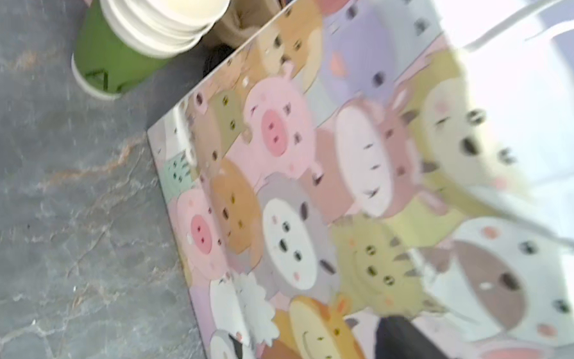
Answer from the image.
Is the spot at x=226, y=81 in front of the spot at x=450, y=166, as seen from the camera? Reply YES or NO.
NO
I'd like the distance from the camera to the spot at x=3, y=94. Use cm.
Looks like 29.7 centimeters.
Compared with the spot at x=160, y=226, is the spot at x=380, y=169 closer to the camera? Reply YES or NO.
YES
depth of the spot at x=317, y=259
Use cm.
Roughly 27.1 centimeters from the viewpoint.
